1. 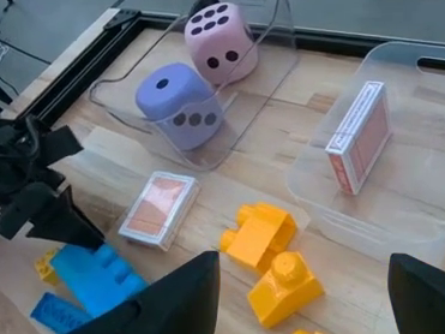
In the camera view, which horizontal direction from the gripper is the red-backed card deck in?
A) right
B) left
A
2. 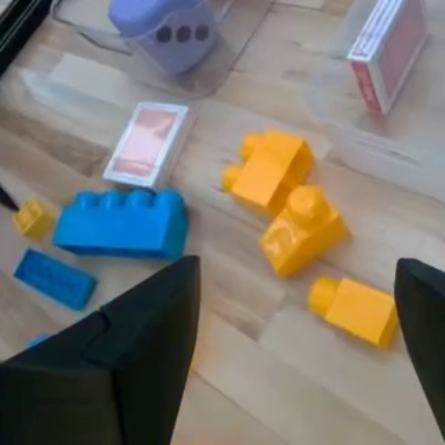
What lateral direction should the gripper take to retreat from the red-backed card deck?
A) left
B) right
A
